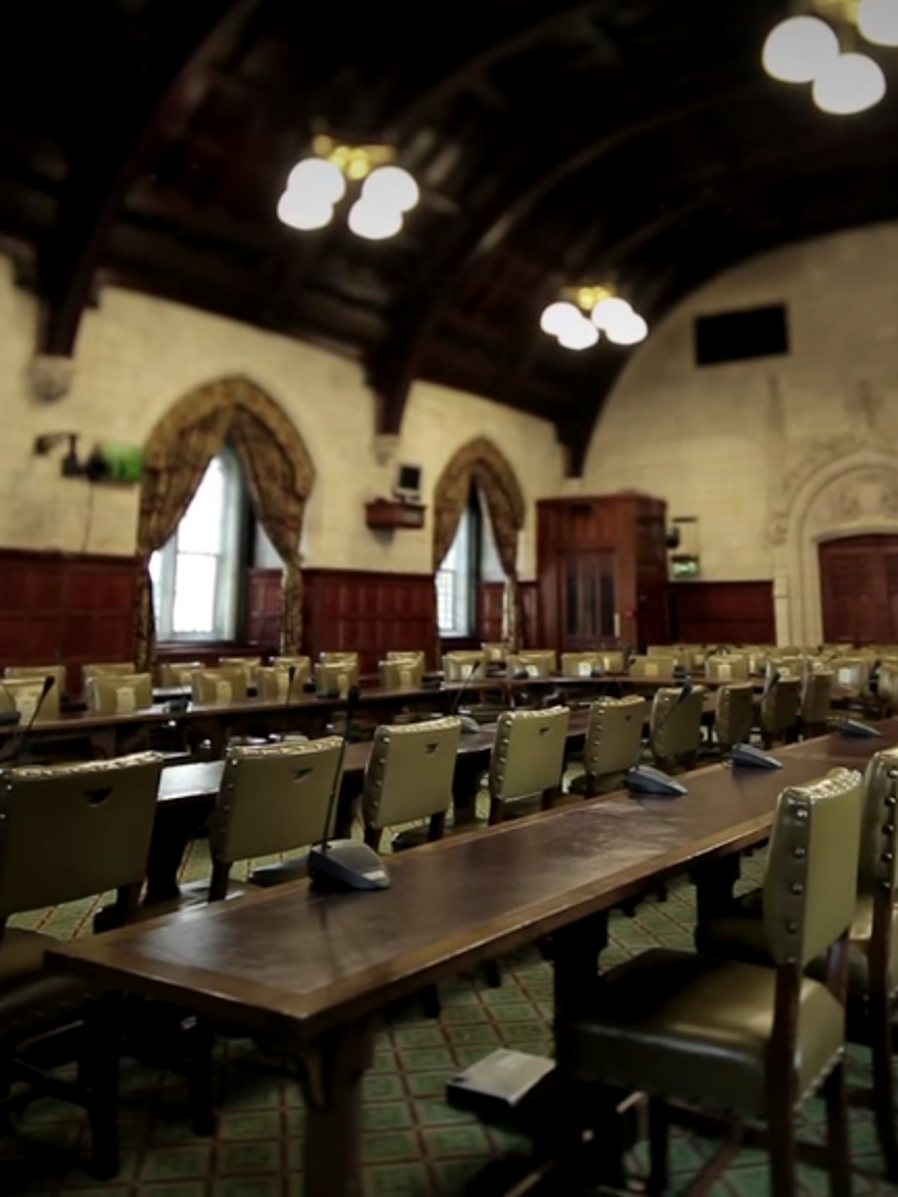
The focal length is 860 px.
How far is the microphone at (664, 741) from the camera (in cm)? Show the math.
Edges: (687, 683), (653, 795)
Actual span parallel to the image plane: about 37.6 cm
Span in the image = sqrt((687 - 653)^2 + (795 - 683)^2) = 117 px
Depth = focal length * actual span / span in the image = 860 * 37.6 / 117 = 276.4 cm
